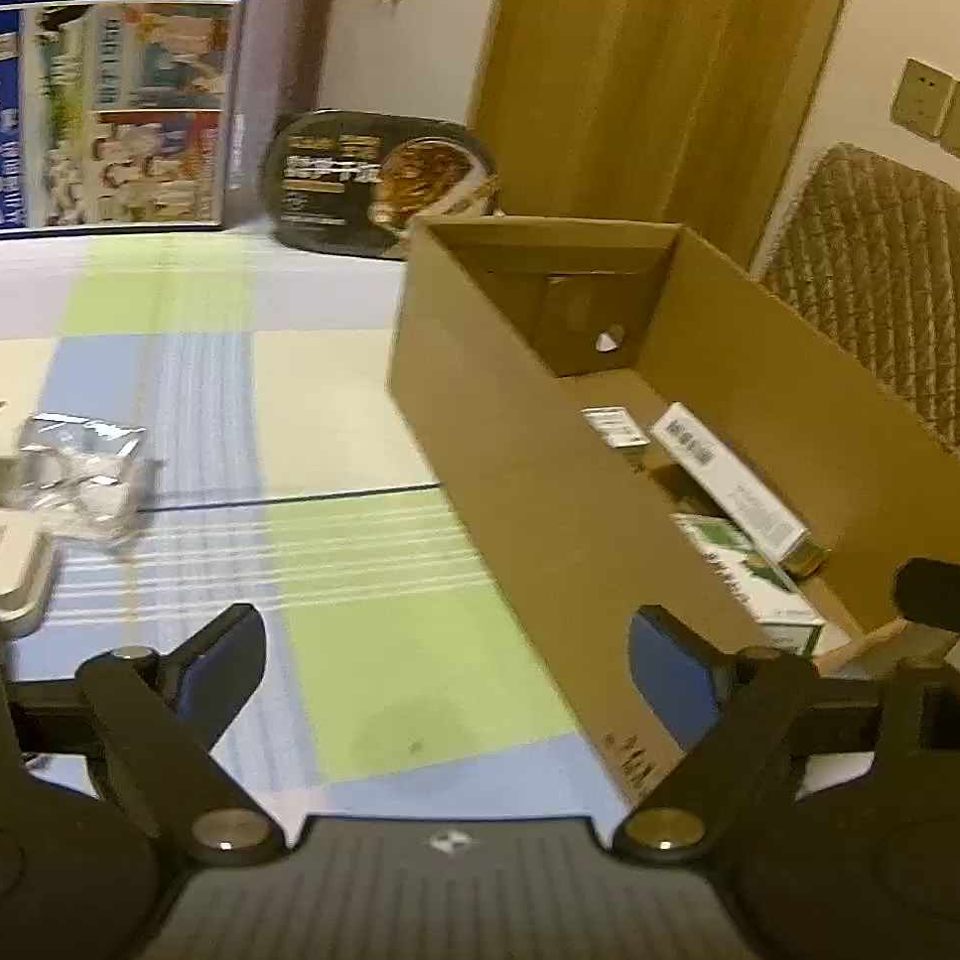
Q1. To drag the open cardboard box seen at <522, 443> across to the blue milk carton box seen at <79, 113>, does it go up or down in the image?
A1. Up

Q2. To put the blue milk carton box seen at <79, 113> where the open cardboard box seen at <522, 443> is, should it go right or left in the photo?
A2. Right

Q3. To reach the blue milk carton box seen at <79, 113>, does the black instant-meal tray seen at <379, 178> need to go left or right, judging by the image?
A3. Left

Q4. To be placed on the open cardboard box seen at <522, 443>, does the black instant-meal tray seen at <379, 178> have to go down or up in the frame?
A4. Down

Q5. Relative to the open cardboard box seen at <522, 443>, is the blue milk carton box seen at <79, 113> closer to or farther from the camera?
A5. Farther

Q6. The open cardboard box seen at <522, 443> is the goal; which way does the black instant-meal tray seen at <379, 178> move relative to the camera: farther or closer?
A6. Closer

